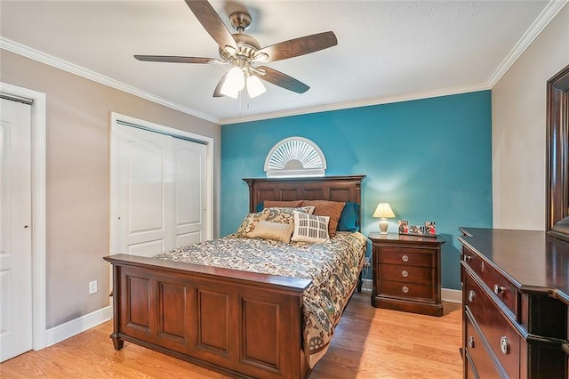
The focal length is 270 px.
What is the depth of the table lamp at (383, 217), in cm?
313.7
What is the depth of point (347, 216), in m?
3.295
